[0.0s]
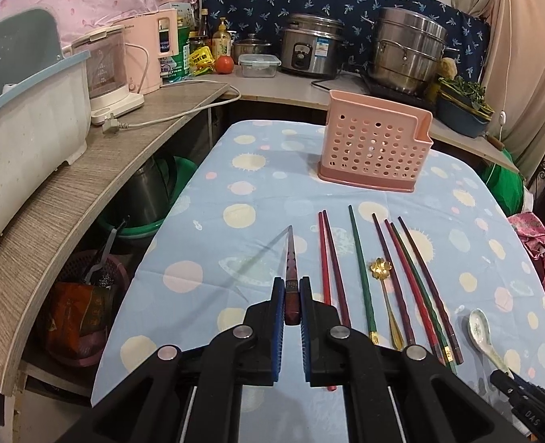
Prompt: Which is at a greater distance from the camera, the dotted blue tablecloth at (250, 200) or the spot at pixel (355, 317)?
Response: Between the dotted blue tablecloth at (250, 200) and the spot at pixel (355, 317), the greater distance from the camera belongs to the dotted blue tablecloth at (250, 200).

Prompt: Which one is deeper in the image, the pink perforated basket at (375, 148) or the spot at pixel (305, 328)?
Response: Looking at the spot at pixel (305, 328) and the pink perforated basket at (375, 148), the one further back is the pink perforated basket at (375, 148).

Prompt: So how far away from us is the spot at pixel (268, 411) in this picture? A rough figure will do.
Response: The range from the camera to the spot at pixel (268, 411) is 7 in.

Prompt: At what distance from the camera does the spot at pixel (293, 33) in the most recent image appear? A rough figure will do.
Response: The z-distance from the camera to the spot at pixel (293, 33) in the most recent image is 28 in.

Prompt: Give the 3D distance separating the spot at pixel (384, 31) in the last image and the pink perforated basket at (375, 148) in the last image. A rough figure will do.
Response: The actual distance between the spot at pixel (384, 31) in the last image and the pink perforated basket at (375, 148) in the last image is close to 25 in.

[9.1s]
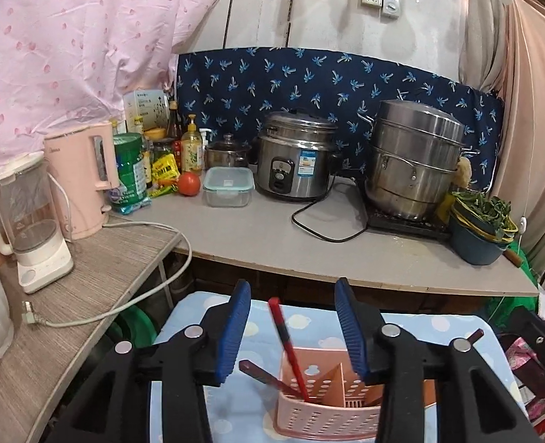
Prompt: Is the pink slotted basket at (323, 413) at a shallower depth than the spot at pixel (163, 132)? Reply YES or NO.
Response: YES

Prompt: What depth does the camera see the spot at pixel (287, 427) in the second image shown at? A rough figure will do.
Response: The camera is separated from the spot at pixel (287, 427) in the second image shown by 9 in.

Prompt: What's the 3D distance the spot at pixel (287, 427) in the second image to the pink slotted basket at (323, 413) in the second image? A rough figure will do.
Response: The real-world distance between the spot at pixel (287, 427) in the second image and the pink slotted basket at (323, 413) in the second image is approximately 4 in.

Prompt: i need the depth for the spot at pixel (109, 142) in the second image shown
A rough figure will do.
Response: The spot at pixel (109, 142) in the second image shown is at a depth of 17 in.

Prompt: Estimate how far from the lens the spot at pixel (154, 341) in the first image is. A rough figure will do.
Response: Relative to the camera, the spot at pixel (154, 341) in the first image sits at a depth of 8 in.

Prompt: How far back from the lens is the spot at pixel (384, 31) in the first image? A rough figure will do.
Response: The range from the camera to the spot at pixel (384, 31) in the first image is 24 in.

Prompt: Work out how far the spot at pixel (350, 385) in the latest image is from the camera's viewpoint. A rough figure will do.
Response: The distance from the camera to the spot at pixel (350, 385) in the latest image is 10 in.

